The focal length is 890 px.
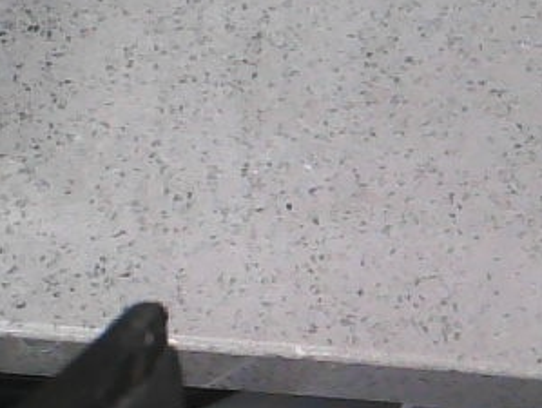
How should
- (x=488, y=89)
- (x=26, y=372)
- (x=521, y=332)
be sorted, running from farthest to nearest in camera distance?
(x=488, y=89), (x=26, y=372), (x=521, y=332)

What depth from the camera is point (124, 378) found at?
0.097 metres

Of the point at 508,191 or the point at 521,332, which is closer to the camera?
the point at 521,332

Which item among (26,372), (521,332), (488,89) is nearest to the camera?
(521,332)

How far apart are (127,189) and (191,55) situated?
5.8 cm

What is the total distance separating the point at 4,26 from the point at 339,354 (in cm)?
16.9

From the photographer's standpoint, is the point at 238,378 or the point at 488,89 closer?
the point at 238,378

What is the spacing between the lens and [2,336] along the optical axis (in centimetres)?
28.0

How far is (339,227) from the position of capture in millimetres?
293

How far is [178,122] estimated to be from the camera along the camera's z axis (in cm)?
31.2

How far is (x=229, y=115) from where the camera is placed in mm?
313

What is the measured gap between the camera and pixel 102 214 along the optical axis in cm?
29.5

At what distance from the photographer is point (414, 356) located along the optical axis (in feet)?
0.896

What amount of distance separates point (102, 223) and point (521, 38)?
16.8 cm

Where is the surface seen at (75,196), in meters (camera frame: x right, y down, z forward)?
(-0.063, -0.003, 0.298)

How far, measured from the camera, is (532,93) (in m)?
0.319

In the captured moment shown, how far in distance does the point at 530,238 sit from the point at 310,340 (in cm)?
8.0

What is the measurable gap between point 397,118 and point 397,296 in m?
0.067

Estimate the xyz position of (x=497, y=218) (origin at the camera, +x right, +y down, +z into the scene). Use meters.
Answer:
(0.076, 0.005, 0.294)

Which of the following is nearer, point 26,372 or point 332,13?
point 26,372

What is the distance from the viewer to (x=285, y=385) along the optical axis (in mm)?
291

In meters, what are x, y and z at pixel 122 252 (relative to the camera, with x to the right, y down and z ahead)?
(-0.046, 0.015, 0.289)

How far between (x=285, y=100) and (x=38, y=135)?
83 mm
